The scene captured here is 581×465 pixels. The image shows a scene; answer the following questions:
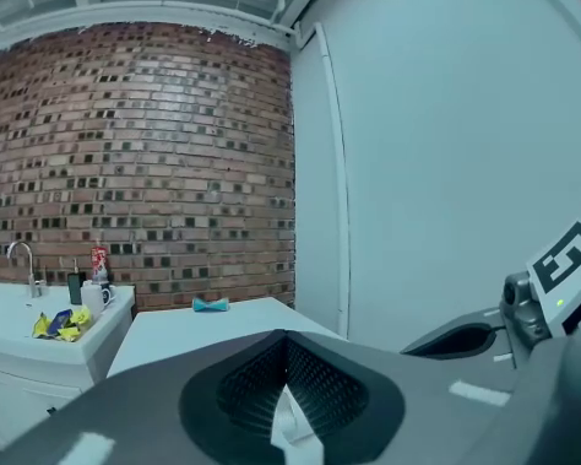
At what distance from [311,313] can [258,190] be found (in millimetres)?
707

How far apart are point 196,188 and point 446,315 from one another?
3.483ft

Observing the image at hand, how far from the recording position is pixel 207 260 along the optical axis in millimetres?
825

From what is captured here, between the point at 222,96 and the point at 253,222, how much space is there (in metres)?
0.747

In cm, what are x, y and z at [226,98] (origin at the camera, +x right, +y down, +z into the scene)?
(-35.6, -75.9, 88.6)

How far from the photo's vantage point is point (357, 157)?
680mm

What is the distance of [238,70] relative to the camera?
36.35 inches

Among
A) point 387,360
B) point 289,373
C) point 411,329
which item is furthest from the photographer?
point 411,329

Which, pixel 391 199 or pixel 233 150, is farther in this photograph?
pixel 233 150

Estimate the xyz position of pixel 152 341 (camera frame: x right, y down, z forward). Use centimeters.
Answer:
(-38.2, 30.2, 39.1)

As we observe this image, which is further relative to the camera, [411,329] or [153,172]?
[153,172]

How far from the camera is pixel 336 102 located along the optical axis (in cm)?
74.5

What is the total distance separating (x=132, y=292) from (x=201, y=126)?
85.9cm

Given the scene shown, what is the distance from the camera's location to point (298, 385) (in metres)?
0.081

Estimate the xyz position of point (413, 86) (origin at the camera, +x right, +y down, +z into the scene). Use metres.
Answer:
(0.403, -0.478, 0.453)

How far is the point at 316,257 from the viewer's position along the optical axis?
887 millimetres

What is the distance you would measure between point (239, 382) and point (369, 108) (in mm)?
838

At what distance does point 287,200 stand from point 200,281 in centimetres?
63.3

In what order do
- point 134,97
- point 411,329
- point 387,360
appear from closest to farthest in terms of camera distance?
point 387,360 → point 411,329 → point 134,97

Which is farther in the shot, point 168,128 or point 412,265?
point 168,128

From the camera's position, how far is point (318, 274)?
880 millimetres

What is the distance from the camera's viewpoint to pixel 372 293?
615 millimetres

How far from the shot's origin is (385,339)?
1.794 feet
